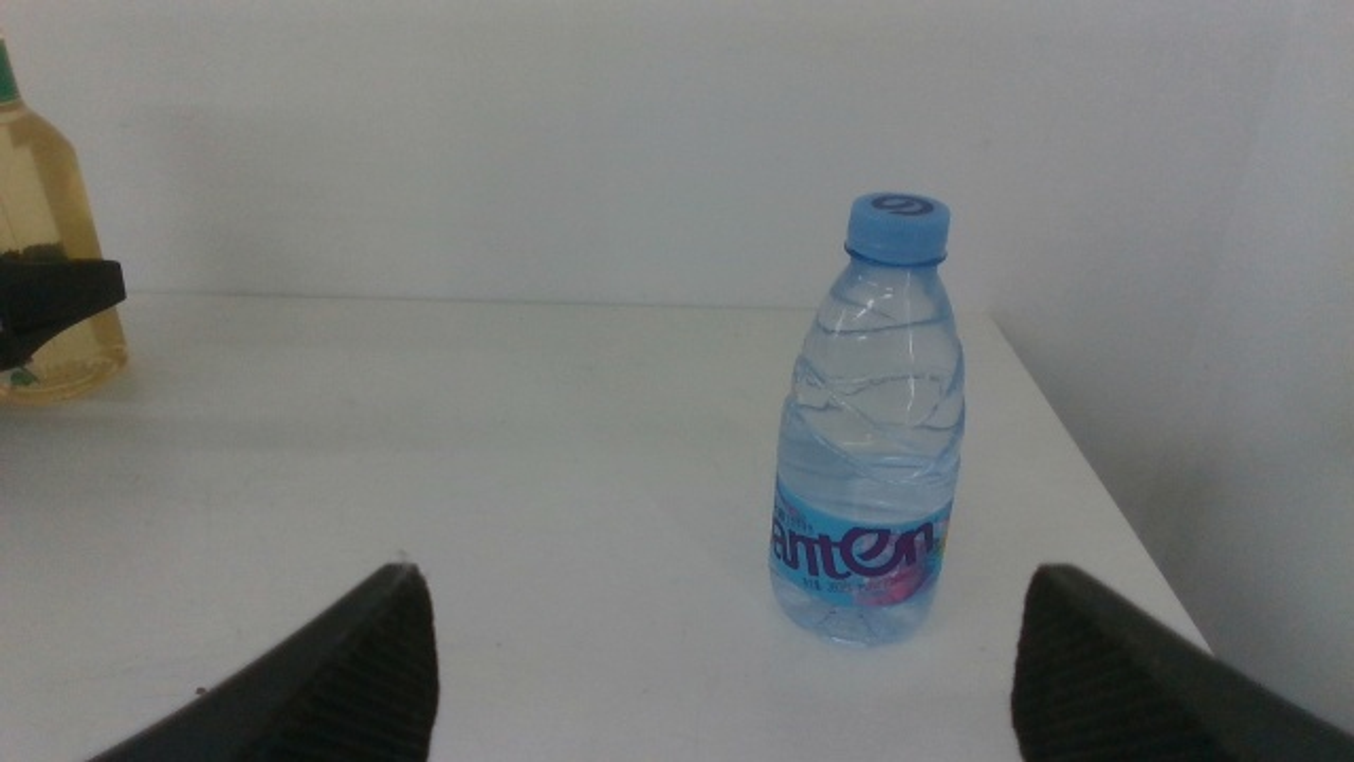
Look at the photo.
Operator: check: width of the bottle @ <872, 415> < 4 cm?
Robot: No
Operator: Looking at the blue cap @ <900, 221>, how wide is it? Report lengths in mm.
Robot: 30 mm
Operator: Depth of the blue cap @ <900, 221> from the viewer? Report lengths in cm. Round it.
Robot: 30 cm
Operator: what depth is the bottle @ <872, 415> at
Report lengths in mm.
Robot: 325 mm
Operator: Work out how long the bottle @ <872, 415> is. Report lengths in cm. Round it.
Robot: 17 cm
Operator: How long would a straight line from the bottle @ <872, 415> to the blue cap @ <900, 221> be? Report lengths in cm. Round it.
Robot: 7 cm
